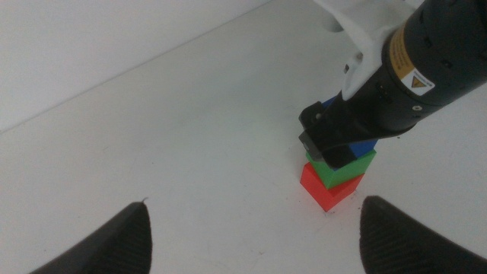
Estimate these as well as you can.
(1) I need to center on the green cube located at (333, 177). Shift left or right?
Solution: right
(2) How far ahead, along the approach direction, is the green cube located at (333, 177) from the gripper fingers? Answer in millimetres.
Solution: 232 mm
